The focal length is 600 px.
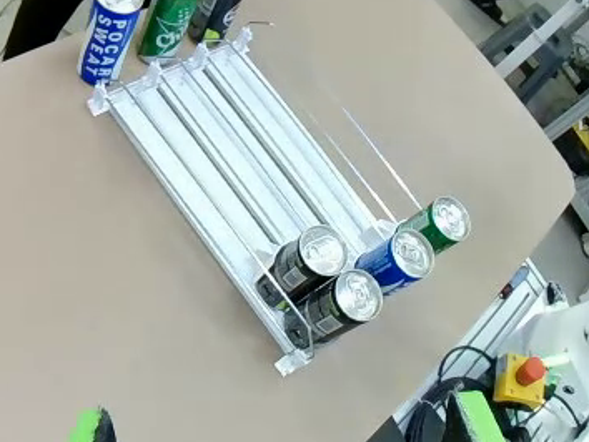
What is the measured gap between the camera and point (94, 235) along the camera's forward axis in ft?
1.96

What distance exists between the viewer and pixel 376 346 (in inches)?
27.46

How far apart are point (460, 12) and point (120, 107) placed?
8.069ft

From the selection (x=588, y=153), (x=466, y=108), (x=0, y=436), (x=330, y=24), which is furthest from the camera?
(x=588, y=153)

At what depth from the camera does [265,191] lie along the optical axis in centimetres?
70.7

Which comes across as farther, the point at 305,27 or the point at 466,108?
the point at 466,108

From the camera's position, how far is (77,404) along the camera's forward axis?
52.1 cm

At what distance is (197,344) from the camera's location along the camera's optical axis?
60.0 centimetres

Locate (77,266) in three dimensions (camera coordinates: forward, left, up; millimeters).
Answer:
(576, 217, -45)

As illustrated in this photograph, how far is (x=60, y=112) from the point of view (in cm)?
63.7

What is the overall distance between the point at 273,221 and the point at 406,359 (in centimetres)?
23.2

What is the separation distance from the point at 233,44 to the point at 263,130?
0.13 metres

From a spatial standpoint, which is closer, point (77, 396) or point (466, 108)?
point (77, 396)

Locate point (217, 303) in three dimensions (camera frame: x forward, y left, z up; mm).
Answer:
(629, 81, -87)

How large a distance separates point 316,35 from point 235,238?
0.38m

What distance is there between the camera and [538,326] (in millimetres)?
996

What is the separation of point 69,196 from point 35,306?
12.6 centimetres

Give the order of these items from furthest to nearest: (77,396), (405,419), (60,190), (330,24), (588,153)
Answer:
(588,153), (330,24), (405,419), (60,190), (77,396)

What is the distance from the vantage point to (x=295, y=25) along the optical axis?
864mm

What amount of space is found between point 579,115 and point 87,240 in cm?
198.4

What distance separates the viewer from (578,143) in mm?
2361

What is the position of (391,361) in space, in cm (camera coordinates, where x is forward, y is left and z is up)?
(69.7, -11.7, -16.6)
